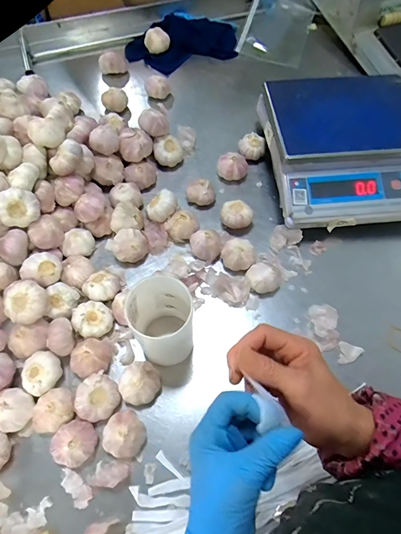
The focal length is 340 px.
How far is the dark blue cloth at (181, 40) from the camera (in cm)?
88.2
